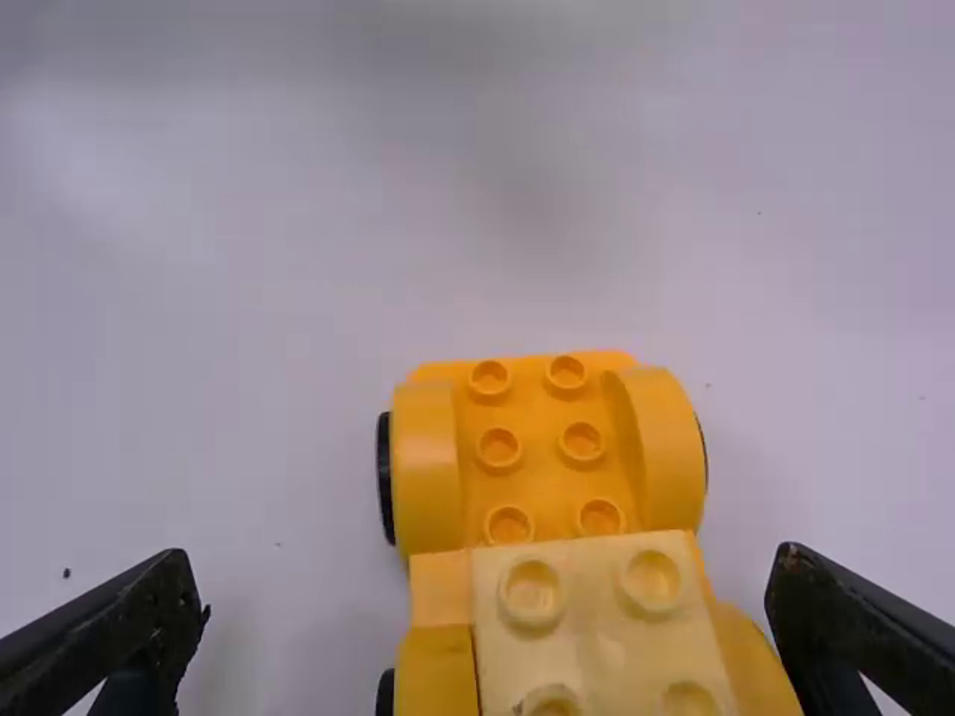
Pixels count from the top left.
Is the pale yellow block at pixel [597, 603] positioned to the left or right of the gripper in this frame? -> right
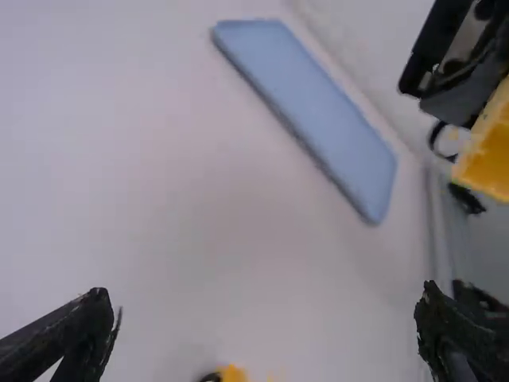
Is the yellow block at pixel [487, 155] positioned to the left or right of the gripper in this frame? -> right
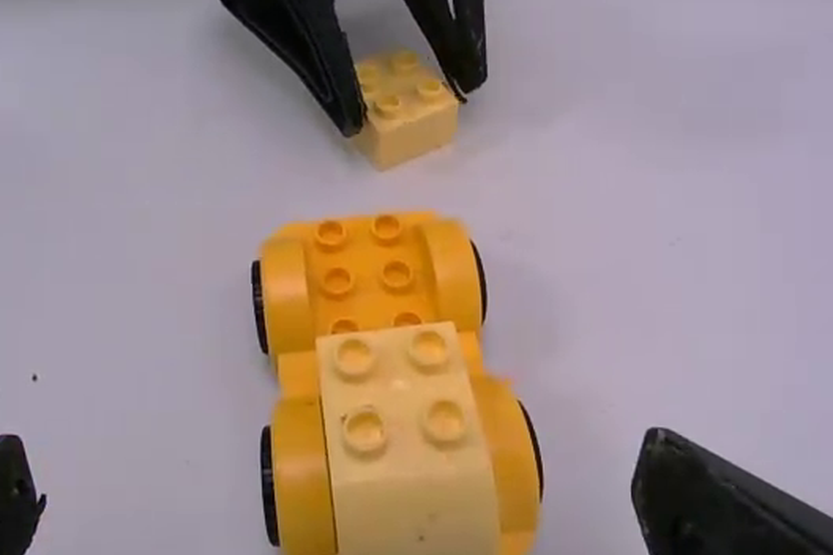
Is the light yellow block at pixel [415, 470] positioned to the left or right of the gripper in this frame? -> right
